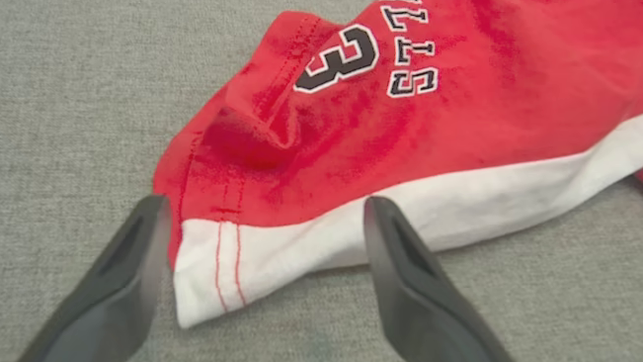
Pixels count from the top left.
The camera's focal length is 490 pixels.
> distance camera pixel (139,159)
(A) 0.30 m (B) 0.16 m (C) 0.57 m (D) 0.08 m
B
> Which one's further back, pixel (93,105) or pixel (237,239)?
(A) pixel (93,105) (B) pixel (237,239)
A
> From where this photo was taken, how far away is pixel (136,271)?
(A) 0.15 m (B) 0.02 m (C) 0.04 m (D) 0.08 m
D
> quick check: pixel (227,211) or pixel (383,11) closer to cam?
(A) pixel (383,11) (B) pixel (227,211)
B
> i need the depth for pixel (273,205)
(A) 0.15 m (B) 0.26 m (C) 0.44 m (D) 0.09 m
A
